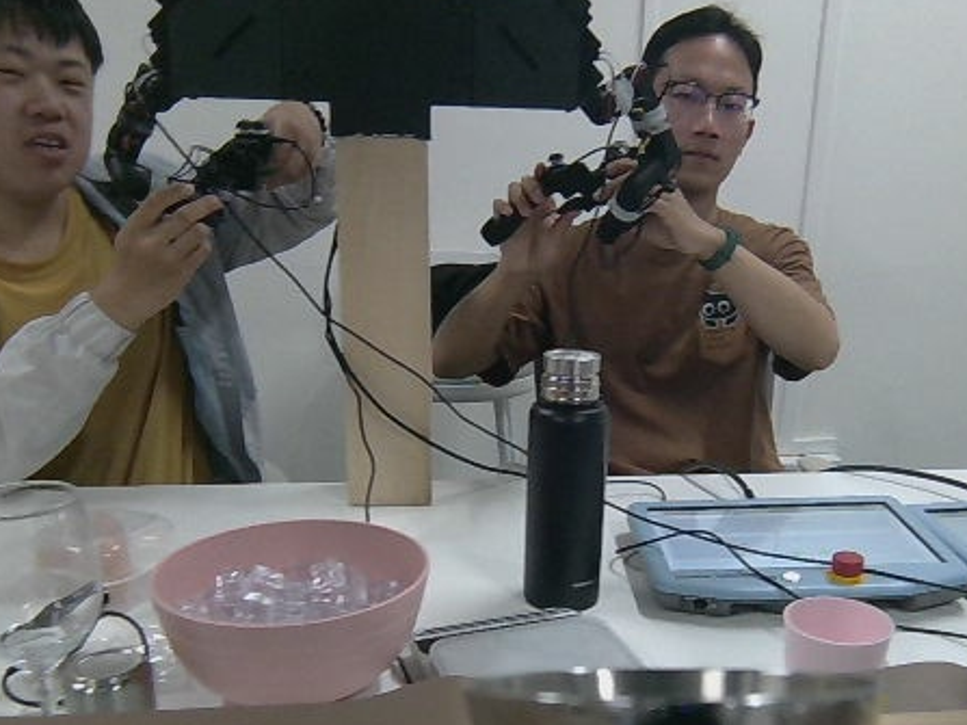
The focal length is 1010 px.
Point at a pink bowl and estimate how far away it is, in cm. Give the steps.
Position in the image: (314, 661)
Opposite edges: (159, 616), (419, 607)
Span in the image = √((419 − 159)² + (616 − 607)²) = 260 px
Real span ≈ 16.9 cm
Distance from the camera = focal length × real span / span in the image = 1010 × 16.9 / 260 = 65.7 cm
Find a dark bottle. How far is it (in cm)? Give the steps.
Position in the image: (570, 429)
Opposite edges: (528, 476), (603, 481)
Span in the image = √((603 − 528)² + (481 − 476)²) = 75 px
Real span ≈ 6.5 cm
Distance from the camera = focal length × real span / span in the image = 1010 × 6.5 / 75 = 87.5 cm
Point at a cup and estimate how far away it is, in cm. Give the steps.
Position in the image: (833, 635)
Opposite edges: (784, 634), (892, 634)
Span in the image = 892 − 784 = 108 px
Real span ≈ 7.8 cm
Distance from the camera = focal length × real span / span in the image = 1010 × 7.8 / 108 = 72.9 cm
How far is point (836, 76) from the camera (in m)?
2.318
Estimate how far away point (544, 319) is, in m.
1.570
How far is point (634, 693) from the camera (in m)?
0.207
